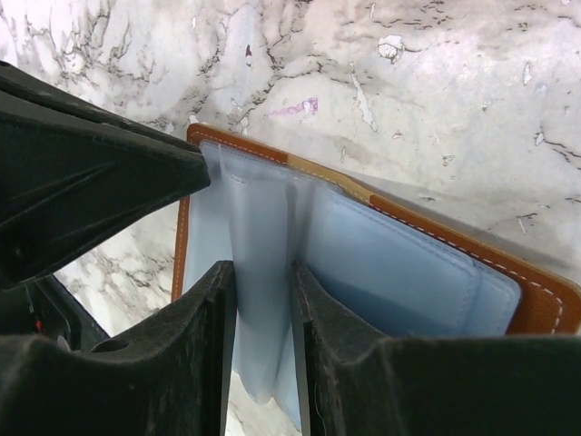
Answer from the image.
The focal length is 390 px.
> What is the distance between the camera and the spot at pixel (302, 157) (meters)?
Somewhere near 0.146m.
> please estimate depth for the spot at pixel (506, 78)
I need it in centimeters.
Roughly 10.0cm from the viewpoint.
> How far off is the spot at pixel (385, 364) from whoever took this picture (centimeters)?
I'd say 3.3cm.
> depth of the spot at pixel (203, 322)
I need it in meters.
The depth is 0.090m.
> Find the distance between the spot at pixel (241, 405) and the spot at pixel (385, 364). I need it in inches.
approx 7.2in
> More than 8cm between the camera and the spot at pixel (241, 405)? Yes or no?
yes
